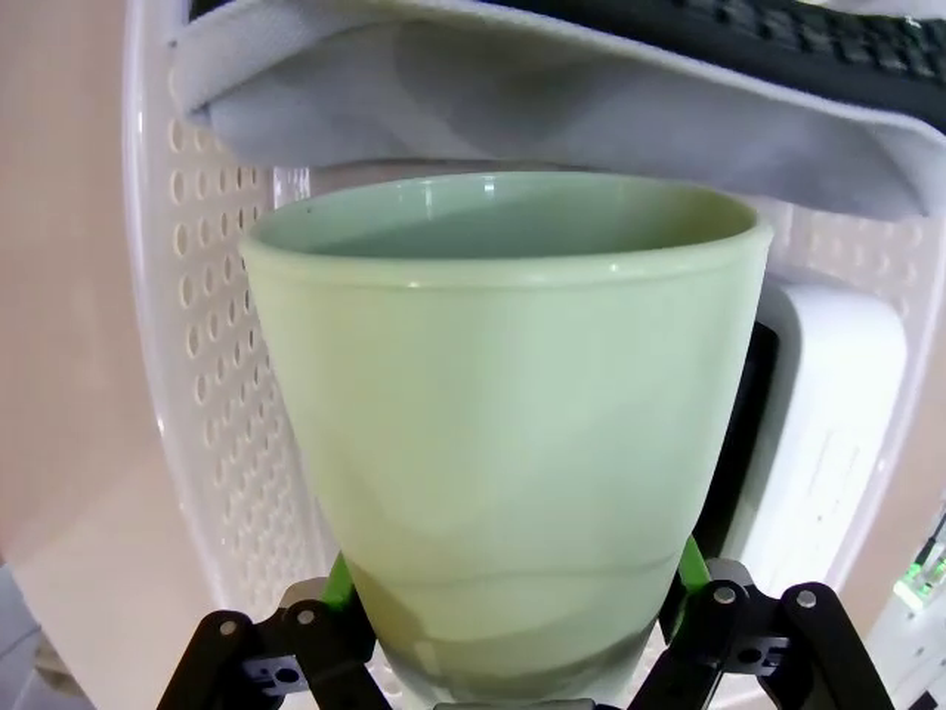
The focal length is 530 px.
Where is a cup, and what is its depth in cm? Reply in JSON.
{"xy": [503, 431], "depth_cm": 6.3}
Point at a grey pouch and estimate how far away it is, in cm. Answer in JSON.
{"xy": [519, 105], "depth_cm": 10.9}
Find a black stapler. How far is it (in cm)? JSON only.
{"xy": [747, 443], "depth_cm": 14.8}
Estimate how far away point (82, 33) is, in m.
0.128
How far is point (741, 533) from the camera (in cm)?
15.1
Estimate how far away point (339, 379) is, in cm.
6.5
